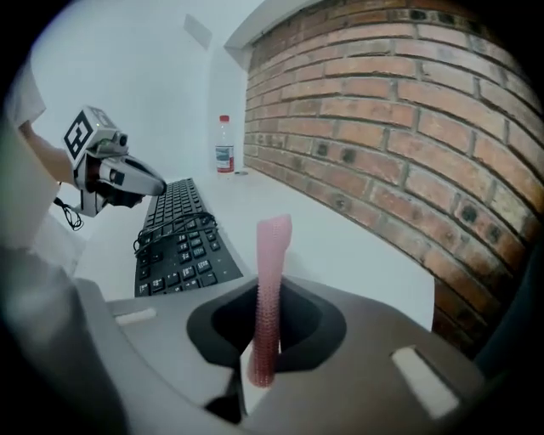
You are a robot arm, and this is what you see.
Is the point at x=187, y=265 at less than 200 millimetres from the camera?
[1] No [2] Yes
2

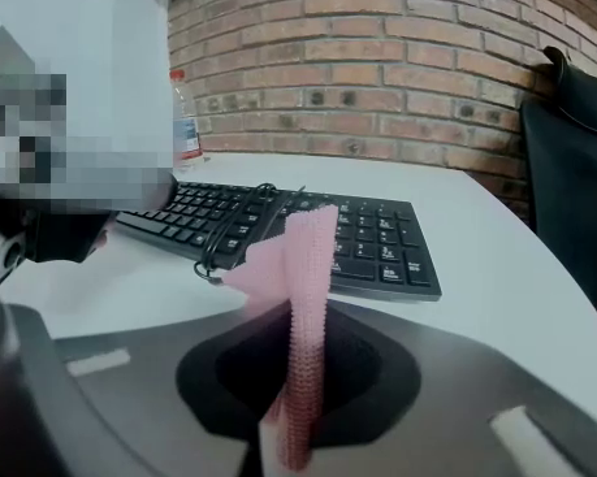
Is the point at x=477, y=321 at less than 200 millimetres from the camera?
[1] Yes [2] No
1

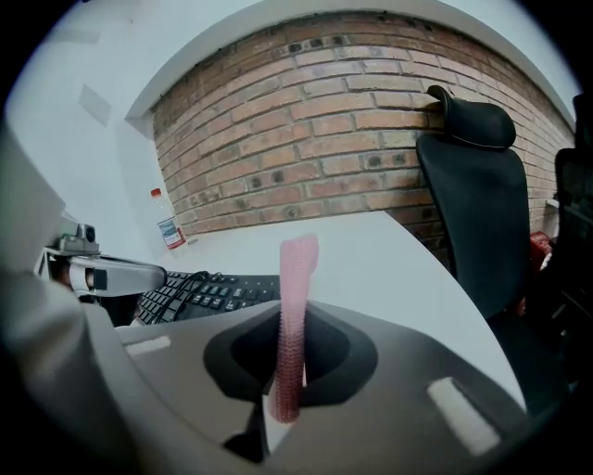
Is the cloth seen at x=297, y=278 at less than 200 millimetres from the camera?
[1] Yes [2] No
1

